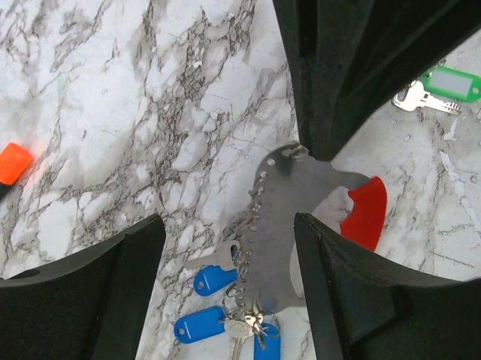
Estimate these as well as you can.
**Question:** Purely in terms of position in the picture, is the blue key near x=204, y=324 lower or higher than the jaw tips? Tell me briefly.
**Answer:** The blue key near x=204, y=324 is lower in the picture.

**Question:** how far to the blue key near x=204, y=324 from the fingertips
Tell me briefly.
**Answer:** Close to 133 mm.

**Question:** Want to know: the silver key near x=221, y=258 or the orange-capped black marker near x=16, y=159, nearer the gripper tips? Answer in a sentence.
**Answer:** The silver key is the closer one.

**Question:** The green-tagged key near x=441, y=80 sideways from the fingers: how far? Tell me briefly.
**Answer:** Maybe 168 mm right.

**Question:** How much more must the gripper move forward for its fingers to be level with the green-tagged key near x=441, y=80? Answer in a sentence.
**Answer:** I'd say 131 mm.

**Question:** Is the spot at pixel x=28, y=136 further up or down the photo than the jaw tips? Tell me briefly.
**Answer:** In the photo, the spot at pixel x=28, y=136 appears further up.

